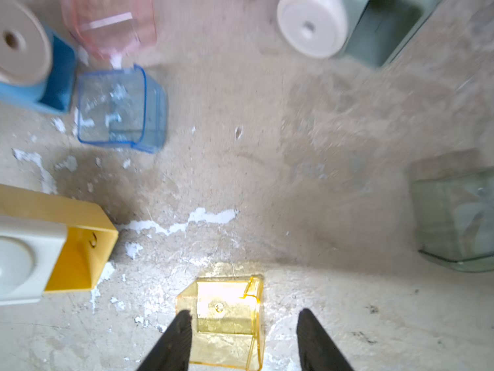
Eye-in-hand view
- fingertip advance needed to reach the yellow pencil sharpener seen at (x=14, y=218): 40 mm
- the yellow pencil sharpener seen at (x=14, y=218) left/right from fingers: Left: 127 mm
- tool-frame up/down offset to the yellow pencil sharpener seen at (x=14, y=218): Up: 23 mm
